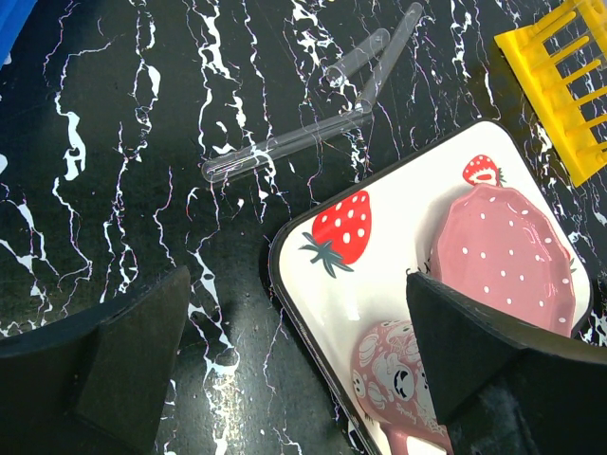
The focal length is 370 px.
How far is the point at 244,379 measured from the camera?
274 millimetres

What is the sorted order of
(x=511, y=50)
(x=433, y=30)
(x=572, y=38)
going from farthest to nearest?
(x=572, y=38) → (x=511, y=50) → (x=433, y=30)

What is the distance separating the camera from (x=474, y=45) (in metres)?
0.49

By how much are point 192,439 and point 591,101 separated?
714 millimetres

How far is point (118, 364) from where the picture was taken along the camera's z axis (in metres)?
0.09

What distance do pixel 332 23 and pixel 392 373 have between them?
351 mm

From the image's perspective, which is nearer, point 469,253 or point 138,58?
point 138,58

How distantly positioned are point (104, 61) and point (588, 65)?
0.57 m

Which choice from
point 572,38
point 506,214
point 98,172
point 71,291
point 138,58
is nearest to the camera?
point 71,291

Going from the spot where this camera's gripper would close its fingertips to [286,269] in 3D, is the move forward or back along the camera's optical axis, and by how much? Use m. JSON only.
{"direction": "forward", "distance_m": 0.146}

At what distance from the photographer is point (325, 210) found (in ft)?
1.04

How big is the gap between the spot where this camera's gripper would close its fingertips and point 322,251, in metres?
0.17

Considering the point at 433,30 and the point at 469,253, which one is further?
the point at 433,30

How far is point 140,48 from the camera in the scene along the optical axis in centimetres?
30.0

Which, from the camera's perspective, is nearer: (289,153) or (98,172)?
(98,172)

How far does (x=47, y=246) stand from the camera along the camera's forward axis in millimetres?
243

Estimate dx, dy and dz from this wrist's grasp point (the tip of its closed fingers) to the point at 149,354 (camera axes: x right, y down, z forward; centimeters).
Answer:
(-4.4, 1.7, -4.2)

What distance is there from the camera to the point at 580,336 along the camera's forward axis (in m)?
0.44

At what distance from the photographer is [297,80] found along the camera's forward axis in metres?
0.36

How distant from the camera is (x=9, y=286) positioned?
0.753ft

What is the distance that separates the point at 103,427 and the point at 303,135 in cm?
29.3

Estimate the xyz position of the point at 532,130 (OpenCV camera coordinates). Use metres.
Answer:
(0.309, -0.137, 0.497)

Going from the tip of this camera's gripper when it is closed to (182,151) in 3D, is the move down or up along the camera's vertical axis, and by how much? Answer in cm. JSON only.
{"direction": "up", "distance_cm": 8.3}

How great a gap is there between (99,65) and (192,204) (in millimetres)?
128

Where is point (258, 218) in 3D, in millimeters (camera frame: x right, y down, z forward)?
(-38, -10, 308)

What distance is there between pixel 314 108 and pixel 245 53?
81 mm

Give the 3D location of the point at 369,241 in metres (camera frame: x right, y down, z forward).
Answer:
(0.060, 0.010, 0.343)
